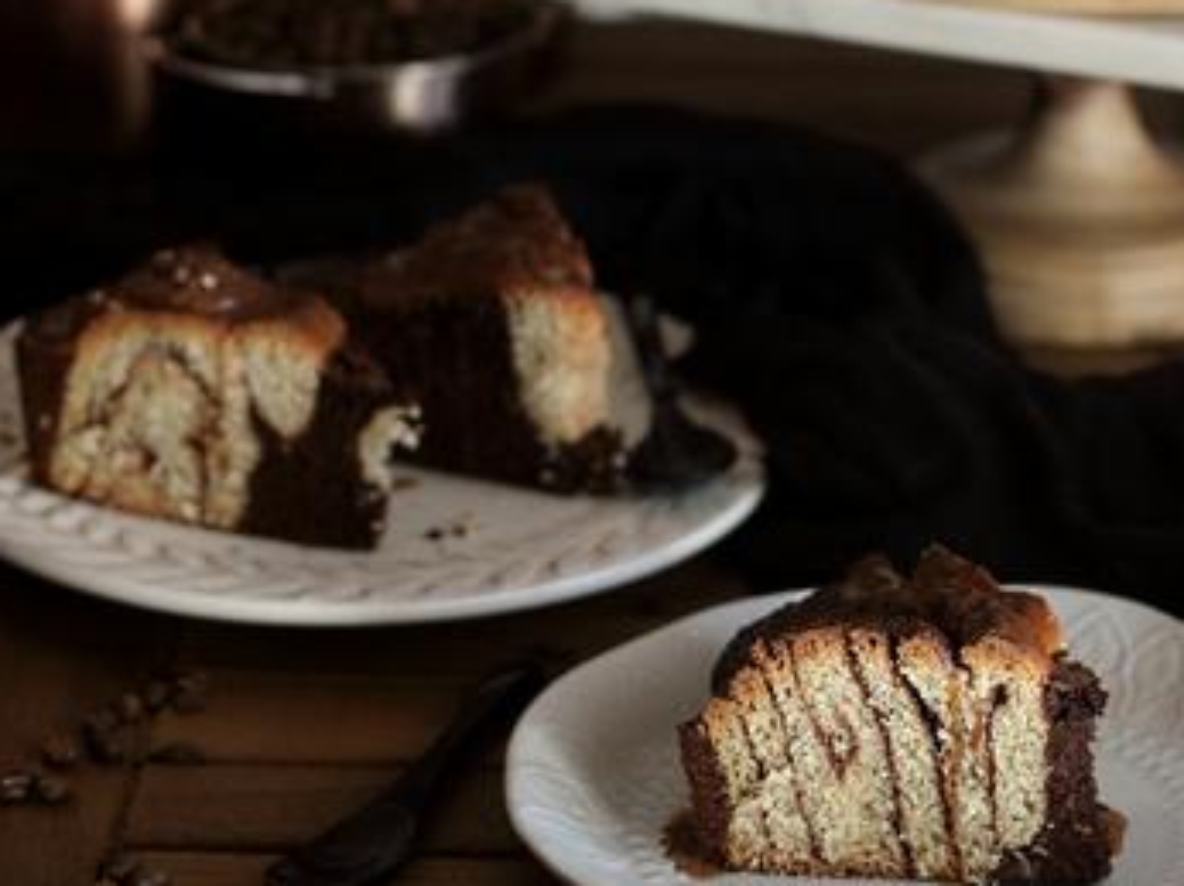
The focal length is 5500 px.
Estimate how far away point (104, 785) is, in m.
1.327
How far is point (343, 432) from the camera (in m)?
1.397
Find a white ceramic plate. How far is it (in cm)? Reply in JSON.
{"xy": [1165, 767], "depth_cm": 129.8}
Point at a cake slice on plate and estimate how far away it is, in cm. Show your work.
Pixel: (905, 737)
Endpoints: (682, 726), (1093, 744)
Span in the image = √((1093 − 682)² + (744 − 726)²) = 411 px
Real span ≈ 9.4 cm
Depth = focal length × real span ÷ span in the image = 5500 × 9.4 ÷ 411 = 125.8 cm
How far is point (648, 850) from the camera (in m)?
1.267
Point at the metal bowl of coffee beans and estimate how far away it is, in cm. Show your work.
Pixel: (357, 49)
Endpoints: (159, 56), (549, 42)
Span in the image = √((549 − 159)² + (56 − 42)²) = 390 px
Real span ≈ 11.6 cm
Depth = focal length × real span ÷ span in the image = 5500 × 11.6 ÷ 390 = 163.6 cm
